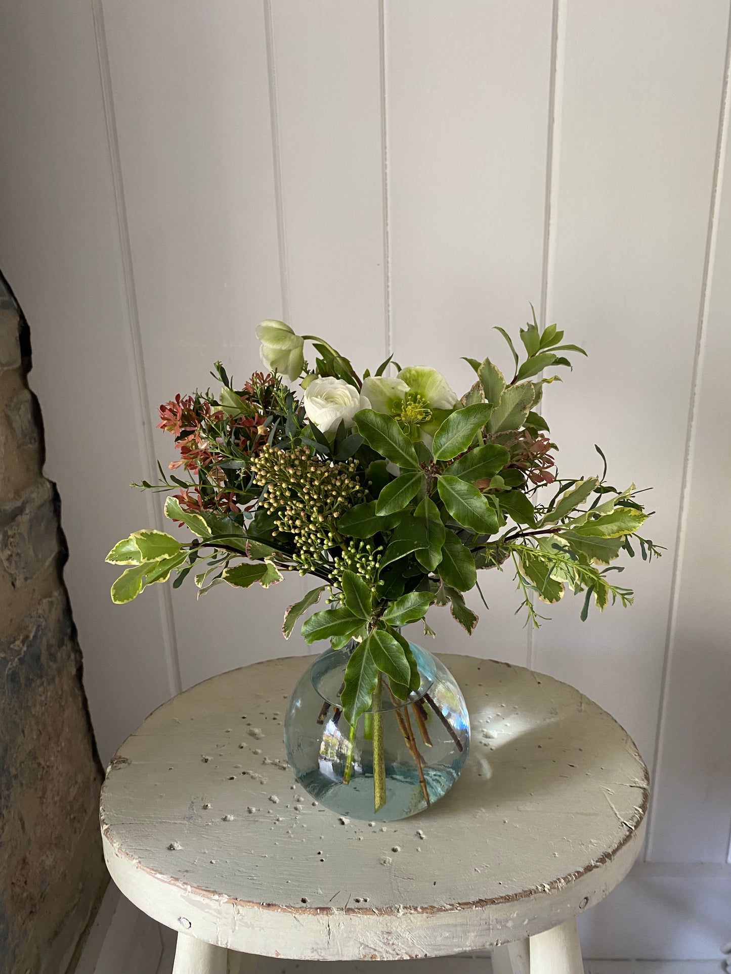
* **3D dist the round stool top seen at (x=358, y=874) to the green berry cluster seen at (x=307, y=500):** 0.218 m
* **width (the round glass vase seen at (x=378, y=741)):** 0.112 m
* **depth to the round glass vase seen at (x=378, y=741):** 0.585 m
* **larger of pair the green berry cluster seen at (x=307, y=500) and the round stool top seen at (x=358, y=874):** the round stool top
